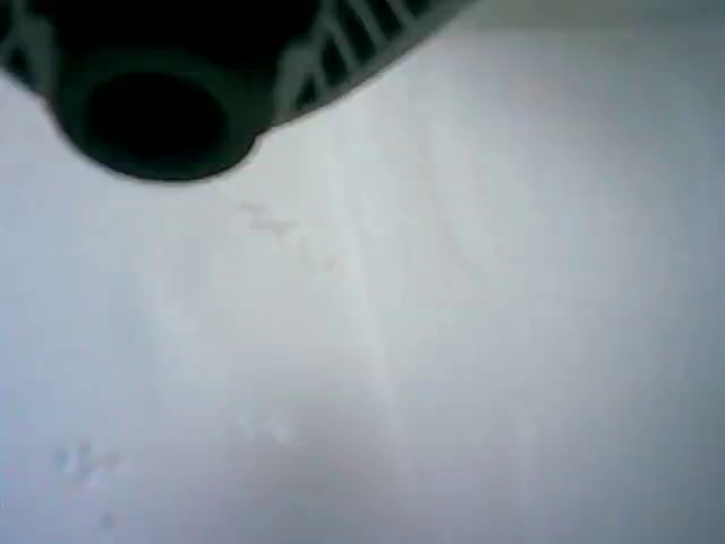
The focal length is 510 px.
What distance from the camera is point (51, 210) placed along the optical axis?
204 mm

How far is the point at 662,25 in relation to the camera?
0.584 feet

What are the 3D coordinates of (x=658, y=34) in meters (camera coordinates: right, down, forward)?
(0.105, -0.080, 0.179)

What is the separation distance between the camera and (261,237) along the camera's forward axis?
0.678 feet

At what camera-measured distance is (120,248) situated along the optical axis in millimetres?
209

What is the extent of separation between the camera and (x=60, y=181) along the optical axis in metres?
0.200

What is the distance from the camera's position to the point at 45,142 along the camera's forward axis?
195 millimetres

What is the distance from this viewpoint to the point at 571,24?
17.8 centimetres

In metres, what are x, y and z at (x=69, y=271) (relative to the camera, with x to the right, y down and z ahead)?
(-0.118, 0.003, 0.213)

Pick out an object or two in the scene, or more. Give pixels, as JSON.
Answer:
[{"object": "black sleeve", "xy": [159, 113]}]

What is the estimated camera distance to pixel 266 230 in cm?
20.6
